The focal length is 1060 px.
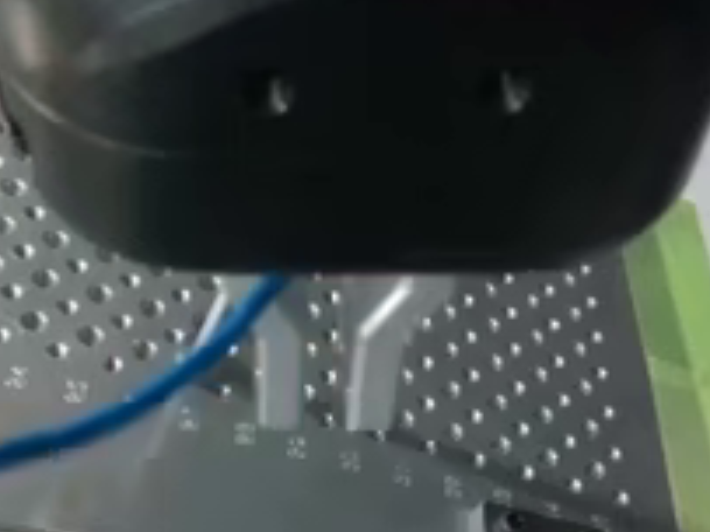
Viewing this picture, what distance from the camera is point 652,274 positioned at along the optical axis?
0.52 metres

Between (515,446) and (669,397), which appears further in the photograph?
(669,397)

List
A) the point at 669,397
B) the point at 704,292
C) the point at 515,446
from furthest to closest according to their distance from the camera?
the point at 704,292, the point at 669,397, the point at 515,446

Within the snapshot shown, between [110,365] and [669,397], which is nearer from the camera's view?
[110,365]

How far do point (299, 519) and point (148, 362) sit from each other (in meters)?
0.08

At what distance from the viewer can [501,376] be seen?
431mm

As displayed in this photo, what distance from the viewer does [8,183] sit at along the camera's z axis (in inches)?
15.65

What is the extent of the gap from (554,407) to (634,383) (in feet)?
0.16

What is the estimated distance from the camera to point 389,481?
1.230 feet

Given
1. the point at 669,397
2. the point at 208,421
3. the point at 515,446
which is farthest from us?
the point at 669,397

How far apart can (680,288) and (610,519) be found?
15.1cm

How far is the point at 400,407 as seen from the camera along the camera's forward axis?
15.73 inches

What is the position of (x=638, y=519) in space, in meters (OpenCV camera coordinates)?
(0.107, 0.096, 0.409)

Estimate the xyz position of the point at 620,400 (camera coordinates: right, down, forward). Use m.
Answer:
(0.109, 0.056, 0.449)

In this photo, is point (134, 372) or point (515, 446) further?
point (515, 446)

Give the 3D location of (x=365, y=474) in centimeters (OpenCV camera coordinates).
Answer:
(0.4, 7.4, 37.3)

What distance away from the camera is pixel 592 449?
424 millimetres

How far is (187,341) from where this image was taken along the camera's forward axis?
0.38m

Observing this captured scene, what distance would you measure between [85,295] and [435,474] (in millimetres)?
142

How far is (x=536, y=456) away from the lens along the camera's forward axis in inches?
16.18

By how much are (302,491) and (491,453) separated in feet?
0.27

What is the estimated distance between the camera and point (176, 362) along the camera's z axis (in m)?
0.37

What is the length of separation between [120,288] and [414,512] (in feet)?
0.44
